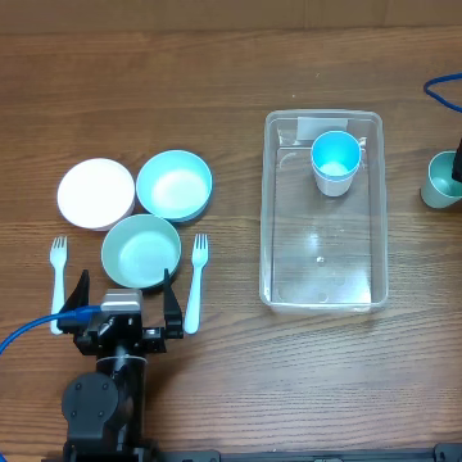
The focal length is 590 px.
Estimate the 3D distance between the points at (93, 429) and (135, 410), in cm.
9.2
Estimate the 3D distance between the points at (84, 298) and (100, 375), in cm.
17.3
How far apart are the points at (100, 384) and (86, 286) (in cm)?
18.7
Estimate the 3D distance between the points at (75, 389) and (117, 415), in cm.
5.0
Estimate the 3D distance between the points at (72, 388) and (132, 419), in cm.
9.4
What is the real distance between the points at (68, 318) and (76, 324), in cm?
1.1
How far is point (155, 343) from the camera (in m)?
0.707
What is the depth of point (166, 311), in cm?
70.5
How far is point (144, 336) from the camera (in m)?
0.687
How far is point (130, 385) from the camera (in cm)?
66.8
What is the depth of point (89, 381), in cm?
59.3
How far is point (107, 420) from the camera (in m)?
0.582
